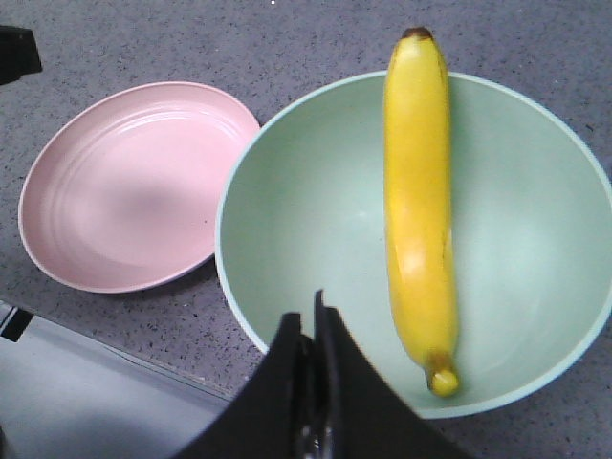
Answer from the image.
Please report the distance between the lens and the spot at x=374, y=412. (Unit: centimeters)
7.2
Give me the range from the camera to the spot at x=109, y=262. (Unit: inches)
13.9
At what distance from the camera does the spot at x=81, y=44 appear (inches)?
19.9
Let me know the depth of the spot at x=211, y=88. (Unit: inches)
15.9
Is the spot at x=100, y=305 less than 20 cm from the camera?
no
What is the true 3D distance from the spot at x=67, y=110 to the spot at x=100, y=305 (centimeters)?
21.7
